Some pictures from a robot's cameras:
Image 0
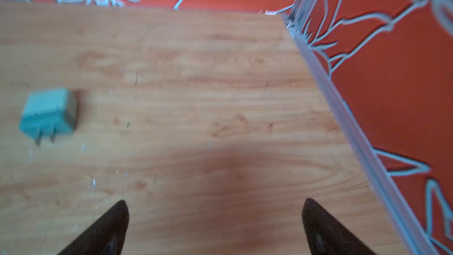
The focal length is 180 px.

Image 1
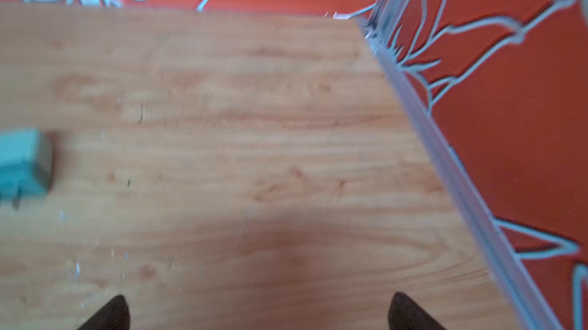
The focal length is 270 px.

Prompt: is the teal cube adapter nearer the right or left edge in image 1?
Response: Left

